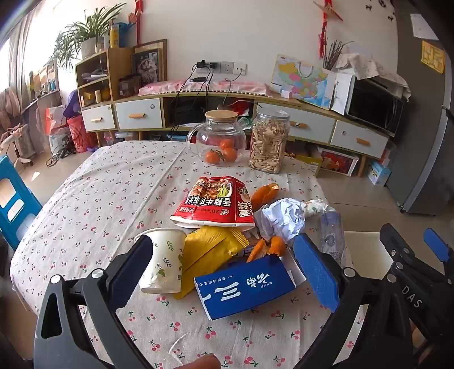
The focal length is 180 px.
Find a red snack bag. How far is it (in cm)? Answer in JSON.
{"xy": [216, 203], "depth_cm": 25.4}
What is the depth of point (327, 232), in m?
0.243
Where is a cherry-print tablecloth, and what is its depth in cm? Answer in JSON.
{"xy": [99, 199], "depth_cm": 33.6}
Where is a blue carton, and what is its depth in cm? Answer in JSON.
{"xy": [244, 287], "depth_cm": 16.9}
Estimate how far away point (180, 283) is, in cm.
19.0
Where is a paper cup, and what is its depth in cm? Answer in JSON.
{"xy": [165, 261], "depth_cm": 18.9}
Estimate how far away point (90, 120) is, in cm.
99.1
